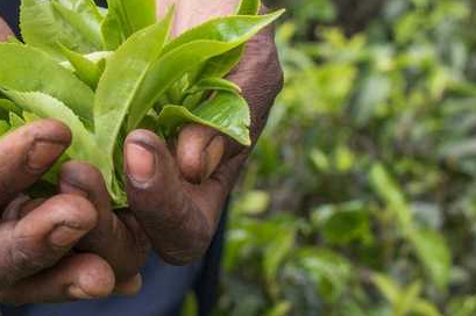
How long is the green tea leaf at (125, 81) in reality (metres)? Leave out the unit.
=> 0.082
